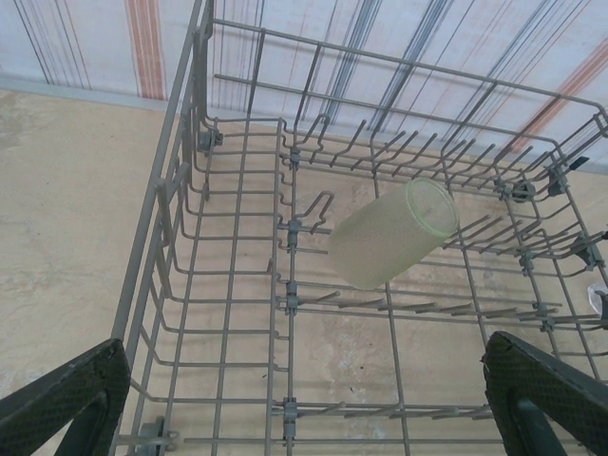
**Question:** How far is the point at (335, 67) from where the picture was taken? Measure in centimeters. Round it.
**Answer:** 52

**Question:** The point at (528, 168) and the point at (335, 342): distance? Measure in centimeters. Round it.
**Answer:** 41

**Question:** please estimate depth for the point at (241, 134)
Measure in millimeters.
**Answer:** 516

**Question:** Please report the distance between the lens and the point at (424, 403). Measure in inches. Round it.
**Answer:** 15

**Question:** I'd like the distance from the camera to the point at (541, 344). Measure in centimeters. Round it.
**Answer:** 45

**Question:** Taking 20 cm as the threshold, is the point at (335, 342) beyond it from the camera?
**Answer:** yes

